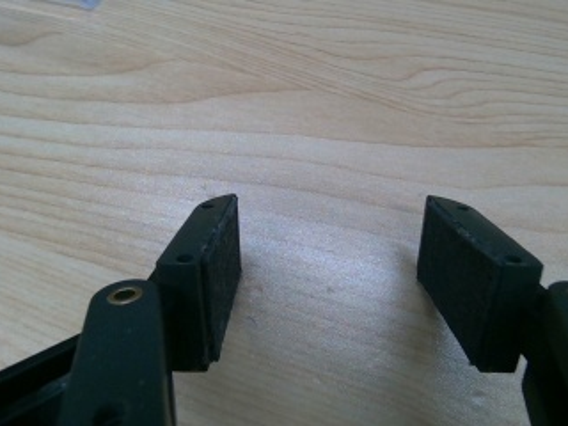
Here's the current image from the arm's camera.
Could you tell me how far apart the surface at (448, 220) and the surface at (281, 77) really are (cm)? 9
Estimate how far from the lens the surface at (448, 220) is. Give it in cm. 8
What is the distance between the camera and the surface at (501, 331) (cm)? 7
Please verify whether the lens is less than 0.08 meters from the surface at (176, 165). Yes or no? No.
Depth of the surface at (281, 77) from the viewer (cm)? 15
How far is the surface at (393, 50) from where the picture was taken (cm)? 15
